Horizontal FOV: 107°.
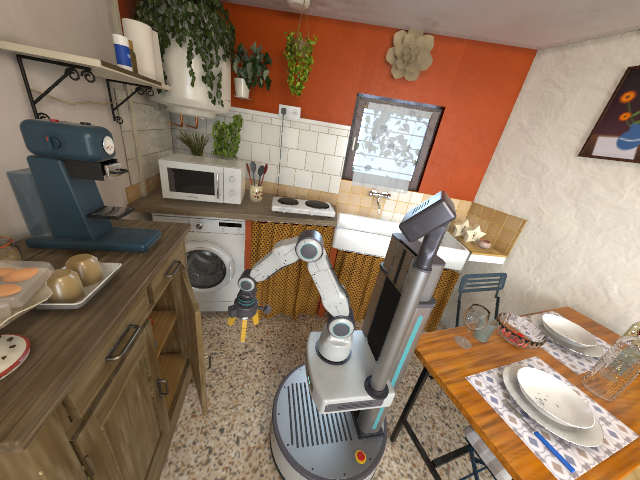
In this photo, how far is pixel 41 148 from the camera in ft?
2.152

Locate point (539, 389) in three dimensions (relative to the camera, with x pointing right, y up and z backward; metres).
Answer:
(0.776, -0.528, -0.841)

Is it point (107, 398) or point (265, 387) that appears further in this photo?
point (265, 387)

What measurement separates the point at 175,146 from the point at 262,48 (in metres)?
1.049

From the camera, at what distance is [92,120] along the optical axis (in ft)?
3.615

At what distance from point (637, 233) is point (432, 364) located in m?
1.316

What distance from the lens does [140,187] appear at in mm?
1541

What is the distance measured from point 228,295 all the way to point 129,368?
126.4 centimetres

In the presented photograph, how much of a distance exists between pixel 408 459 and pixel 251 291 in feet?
4.126

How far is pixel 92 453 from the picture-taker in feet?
1.750

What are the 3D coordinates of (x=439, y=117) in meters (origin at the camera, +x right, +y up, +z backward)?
(0.906, 0.929, -1.805)

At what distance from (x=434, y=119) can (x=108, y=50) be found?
6.554 feet

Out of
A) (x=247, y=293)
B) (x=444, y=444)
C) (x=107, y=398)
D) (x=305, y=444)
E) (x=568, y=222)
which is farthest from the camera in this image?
(x=568, y=222)

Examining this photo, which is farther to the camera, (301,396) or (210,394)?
(210,394)

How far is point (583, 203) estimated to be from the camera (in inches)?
54.06

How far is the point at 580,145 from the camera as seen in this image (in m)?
1.380

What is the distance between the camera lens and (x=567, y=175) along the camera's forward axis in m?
1.434

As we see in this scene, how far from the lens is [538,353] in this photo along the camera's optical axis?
1021mm

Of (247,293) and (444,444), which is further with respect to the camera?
(444,444)

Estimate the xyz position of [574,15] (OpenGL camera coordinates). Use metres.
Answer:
(1.238, 1.092, -1.158)

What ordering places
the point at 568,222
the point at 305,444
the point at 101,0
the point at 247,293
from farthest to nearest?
1. the point at 568,222
2. the point at 101,0
3. the point at 305,444
4. the point at 247,293

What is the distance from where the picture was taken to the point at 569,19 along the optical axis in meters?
1.194

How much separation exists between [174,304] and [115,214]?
0.598 metres
